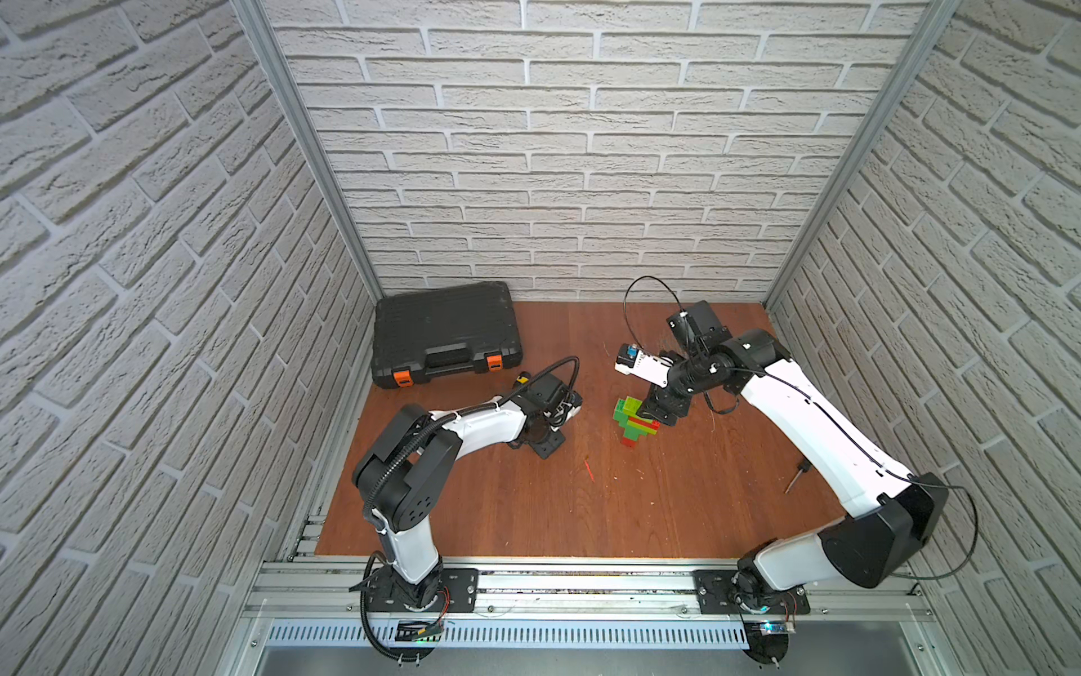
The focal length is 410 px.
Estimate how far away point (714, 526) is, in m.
0.837
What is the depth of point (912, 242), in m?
0.771
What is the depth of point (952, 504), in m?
0.696
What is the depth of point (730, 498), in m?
0.874
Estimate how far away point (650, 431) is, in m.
0.851
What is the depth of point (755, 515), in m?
0.850
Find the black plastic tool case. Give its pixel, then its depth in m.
(424, 337), 1.046 m
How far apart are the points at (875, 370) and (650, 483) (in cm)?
52.7
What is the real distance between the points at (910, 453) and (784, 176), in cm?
65.1
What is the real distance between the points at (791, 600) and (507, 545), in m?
0.528
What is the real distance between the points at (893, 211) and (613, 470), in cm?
77.9
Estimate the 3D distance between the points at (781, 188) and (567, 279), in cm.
59.0
